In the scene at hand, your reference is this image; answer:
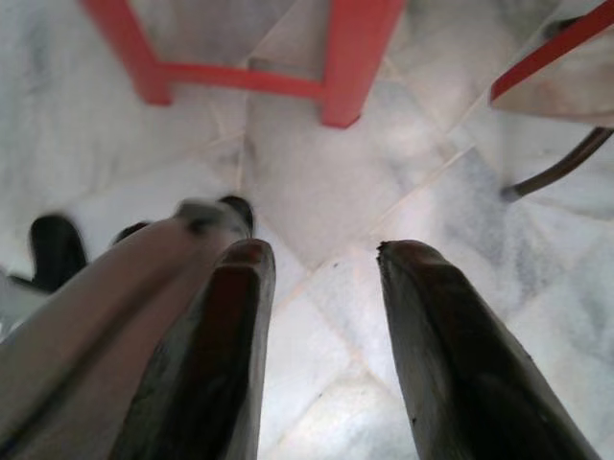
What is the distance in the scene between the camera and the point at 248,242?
0.077 metres

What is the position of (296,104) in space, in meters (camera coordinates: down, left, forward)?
(-0.193, 0.013, 0.609)

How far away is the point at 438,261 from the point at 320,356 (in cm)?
58.6

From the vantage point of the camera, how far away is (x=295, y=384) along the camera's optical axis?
0.627 meters

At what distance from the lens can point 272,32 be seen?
0.599 metres

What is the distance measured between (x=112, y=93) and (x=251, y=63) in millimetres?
216

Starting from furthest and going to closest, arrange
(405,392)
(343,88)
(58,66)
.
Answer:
(58,66) > (343,88) > (405,392)

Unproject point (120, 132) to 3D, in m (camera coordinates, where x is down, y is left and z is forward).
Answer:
(-0.145, 0.282, 0.590)

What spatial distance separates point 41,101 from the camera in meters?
0.581

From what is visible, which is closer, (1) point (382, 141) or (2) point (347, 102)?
(2) point (347, 102)

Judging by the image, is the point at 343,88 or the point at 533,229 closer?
the point at 343,88

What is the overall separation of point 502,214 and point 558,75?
38.6 cm

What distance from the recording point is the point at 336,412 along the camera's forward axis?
2.080ft

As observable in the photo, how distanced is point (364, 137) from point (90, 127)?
422 millimetres

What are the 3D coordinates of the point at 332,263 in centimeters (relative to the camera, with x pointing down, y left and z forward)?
(5.8, -4.4, 62.4)

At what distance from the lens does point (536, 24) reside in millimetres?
638

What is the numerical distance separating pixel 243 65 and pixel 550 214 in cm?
56.3

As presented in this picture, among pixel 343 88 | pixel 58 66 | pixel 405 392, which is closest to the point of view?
pixel 405 392

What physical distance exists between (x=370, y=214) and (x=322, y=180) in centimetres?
9.5

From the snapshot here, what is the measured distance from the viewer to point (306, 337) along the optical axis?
0.625 m

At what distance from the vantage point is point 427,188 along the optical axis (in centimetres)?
63.1

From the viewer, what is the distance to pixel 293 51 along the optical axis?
603 mm
